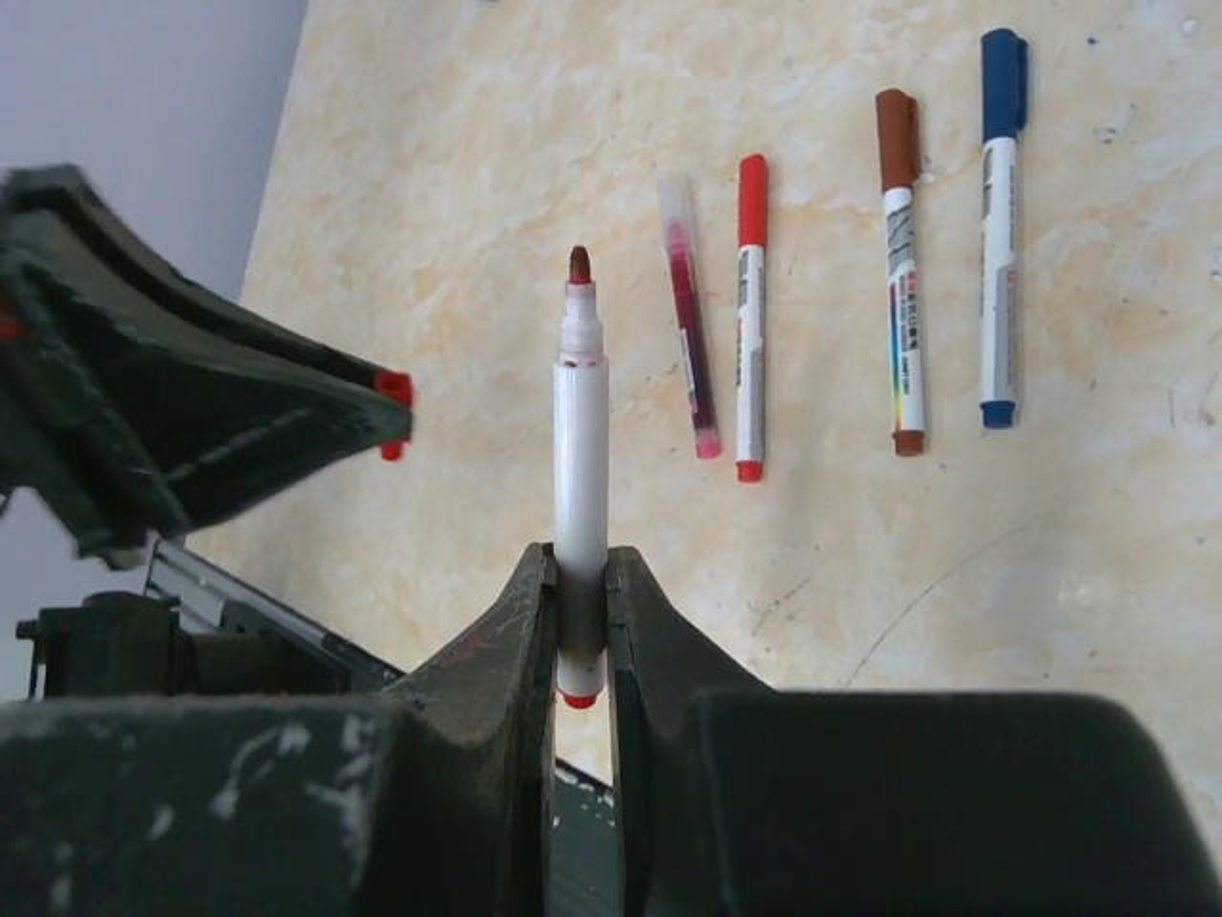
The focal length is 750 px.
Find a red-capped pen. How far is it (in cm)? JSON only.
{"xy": [751, 316], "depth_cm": 30.6}
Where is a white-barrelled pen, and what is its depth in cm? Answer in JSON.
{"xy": [581, 421], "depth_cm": 12.0}
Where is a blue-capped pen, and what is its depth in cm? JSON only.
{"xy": [999, 220], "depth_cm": 24.7}
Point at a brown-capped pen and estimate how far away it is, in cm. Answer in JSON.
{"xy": [900, 268], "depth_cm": 26.8}
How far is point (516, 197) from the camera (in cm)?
44.4
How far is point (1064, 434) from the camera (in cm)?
23.2
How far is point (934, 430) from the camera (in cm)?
25.9
